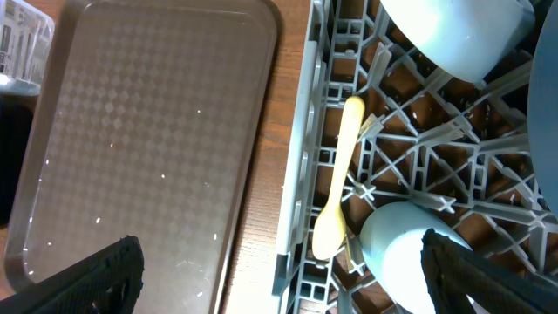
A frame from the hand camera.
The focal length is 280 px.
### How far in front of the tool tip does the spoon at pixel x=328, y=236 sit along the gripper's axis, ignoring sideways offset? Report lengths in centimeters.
Roughly 14 centimeters.

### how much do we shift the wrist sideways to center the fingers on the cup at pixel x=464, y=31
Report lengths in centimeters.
12 centimeters right or so.

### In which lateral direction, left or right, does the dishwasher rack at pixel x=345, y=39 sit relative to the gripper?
Right, as far as I can tell.

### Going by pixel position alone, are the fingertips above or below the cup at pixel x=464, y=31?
In the photo, the fingertips are below the cup at pixel x=464, y=31.

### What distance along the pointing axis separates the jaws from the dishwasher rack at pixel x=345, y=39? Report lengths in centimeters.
Around 24 centimeters forward.

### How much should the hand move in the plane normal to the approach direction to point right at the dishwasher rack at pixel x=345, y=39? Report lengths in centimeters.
Go 7 centimeters right and 6 centimeters up.

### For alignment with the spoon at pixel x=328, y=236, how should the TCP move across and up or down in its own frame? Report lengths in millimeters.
You'd move 48 millimeters right and 109 millimeters down.

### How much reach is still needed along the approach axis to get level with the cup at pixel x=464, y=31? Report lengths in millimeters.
Still 128 millimeters.

